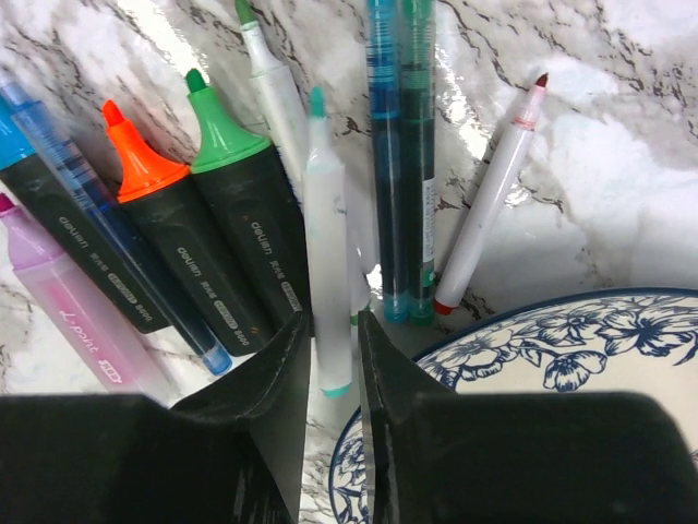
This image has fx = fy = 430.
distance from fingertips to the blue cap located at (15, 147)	0.112 meters.
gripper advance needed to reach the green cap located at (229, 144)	0.027 meters.
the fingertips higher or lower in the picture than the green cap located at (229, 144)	Lower.
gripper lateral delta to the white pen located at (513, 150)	Right: 0.056 meters.
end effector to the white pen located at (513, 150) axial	0.030 meters.
